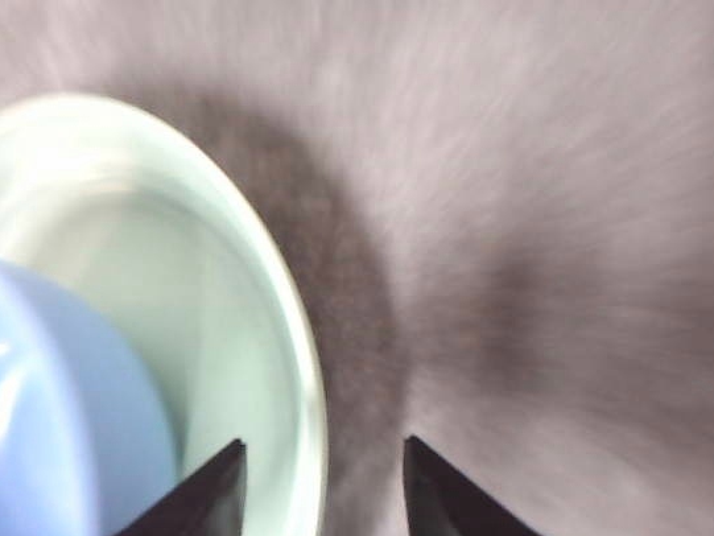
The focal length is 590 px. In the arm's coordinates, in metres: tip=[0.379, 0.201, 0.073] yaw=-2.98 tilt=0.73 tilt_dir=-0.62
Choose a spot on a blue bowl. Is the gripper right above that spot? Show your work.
Blue bowl: at (34, 442)
Spot straight below the gripper: (407, 443)
Error right in the picture ≈ -0.131 m
Error up in the picture ≈ -0.006 m
Picture right, in the arm's axes = (cos(yaw), sin(yaw)) = (cos(-2.98), sin(-2.98)) = (-0.987, -0.161)
Picture up, in the arm's axes = (-sin(yaw), cos(yaw)) = (0.161, -0.987)
Move = error right * picture right + error up * picture up = -0.131 * (-0.987, -0.161) + (-0.006) * (0.161, -0.987) = (0.128, 0.027) m
New position = tip + move = (0.379, 0.201) + (0.128, 0.027) = (0.507, 0.228) m
Length of the move = sqrt(0.128^2 + 0.027^2) = 0.131 m
Lined up (within 0.02 m)? 0.131 >= 0.02, so no
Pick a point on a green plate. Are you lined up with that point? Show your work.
Green plate: at (75, 188)
Spot straight below the gripper: (407, 443)
Error right in the picture ≈ -0.121 m
Error up in the picture ≈ 0.085 m
Picture right, in the arm's axes = (cos(yaw), sin(yaw)) = (cos(-2.98), sin(-2.98)) = (-0.987, -0.161)
Picture up, in the arm's axes = (-sin(yaw), cos(yaw)) = (0.161, -0.987)
Move = error right * picture right + error up * picture up = -0.121 * (-0.987, -0.161) + 0.085 * (0.161, -0.987) = (0.133, -0.064) m
New position = tip + move = (0.379, 0.201) + (0.133, -0.064) = (0.512, 0.137) m
Length of the move = sqrt(0.133^2 + (-0.064)^2) = 0.148 m
Lined up (within 0.02 m)? 0.148 >= 0.02, so no
